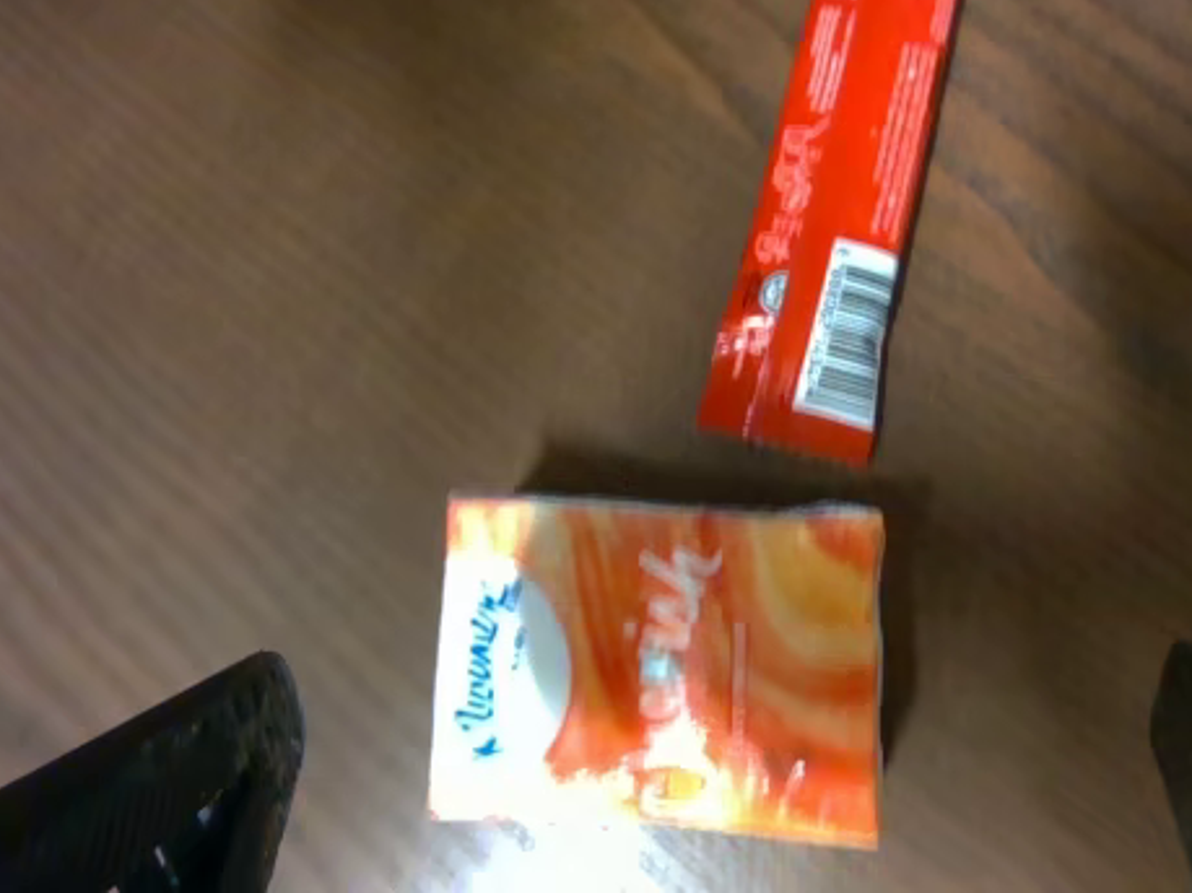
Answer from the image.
Rotate the picture 90 degrees clockwise. Does the orange packet located at [660, 655] end up above or below the white barcode strip?

Above

Would the orange packet located at [660, 655] fit inside a box that only just holds the white barcode strip?

No

With a single light equally far from each, which of the orange packet located at [660, 655] or the white barcode strip would shade a bigger patch of the surface behind it?

The orange packet

In the camera image, which way should you move to go from the white barcode strip toward the orange packet located at [660, 655], right or left?

Left

Sweeping your gaze up the frame from its lower edge, which would you notice first, the orange packet located at [660, 655] or the white barcode strip?

The orange packet

